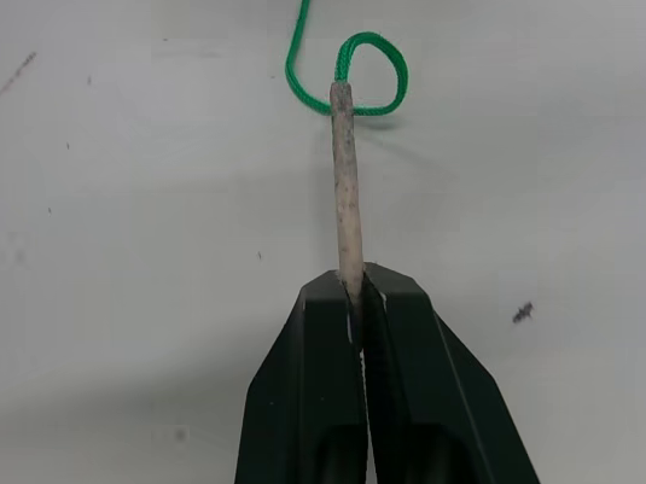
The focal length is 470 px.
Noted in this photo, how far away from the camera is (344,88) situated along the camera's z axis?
10.0cm

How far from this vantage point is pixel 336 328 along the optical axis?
0.070 metres

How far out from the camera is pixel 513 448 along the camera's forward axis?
0.060m

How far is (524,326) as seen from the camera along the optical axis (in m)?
0.128

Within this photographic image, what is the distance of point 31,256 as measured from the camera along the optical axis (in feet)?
0.404

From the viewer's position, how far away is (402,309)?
0.242 ft

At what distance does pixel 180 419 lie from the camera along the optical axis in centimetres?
10.5

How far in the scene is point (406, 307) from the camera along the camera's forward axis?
74 millimetres
